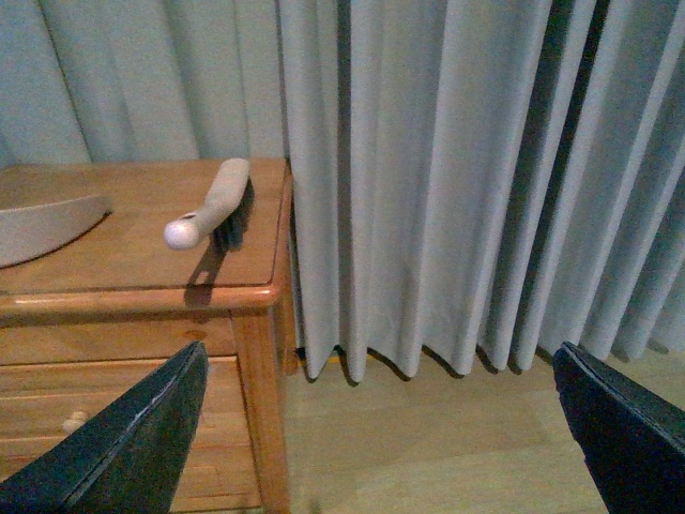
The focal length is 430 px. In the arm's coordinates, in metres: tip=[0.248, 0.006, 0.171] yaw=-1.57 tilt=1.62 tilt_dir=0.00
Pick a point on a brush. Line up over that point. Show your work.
Brush: at (215, 205)
Going straight down, the gripper lands: below the picture
Gap right in the picture: about -0.132 m
Gap up in the picture: about 0.305 m
Picture right, in the arm's axes = (cos(yaw), sin(yaw)) = (cos(-1.57), sin(-1.57)) = (0.001, -1.000)
Picture up, in the arm's axes = (-sin(yaw), cos(yaw)) = (1.000, 0.001)
Move = gap right * picture right + gap up * picture up = -0.132 * (0.001, -1.000) + 0.305 * (1.000, 0.001) = (0.305, 0.132) m
Goal = tip + move = (0.248, 0.006) + (0.305, 0.132) = (0.553, 0.138) m
Distance to move = sqrt(0.305^2 + 0.132^2) = 0.332 m
Lined up already (within 0.02 m)? 0.332 >= 0.02, so no
